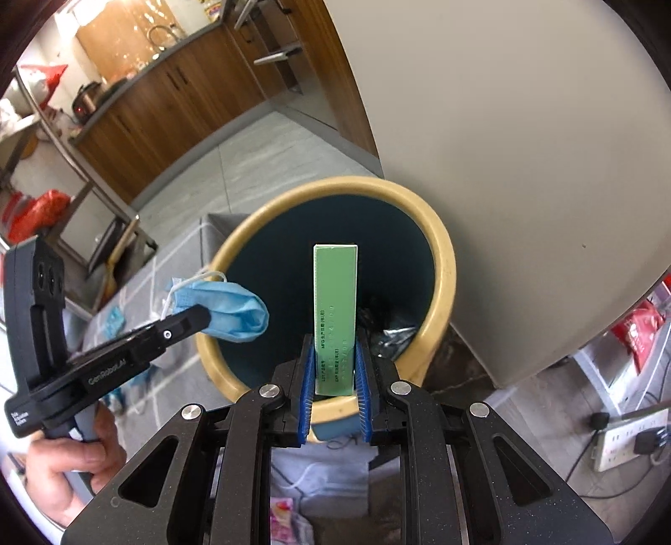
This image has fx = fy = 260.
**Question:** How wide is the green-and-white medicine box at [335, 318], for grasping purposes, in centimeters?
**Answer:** 1.8 cm

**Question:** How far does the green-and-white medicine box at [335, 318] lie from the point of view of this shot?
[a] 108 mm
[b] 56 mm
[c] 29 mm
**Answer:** [a] 108 mm

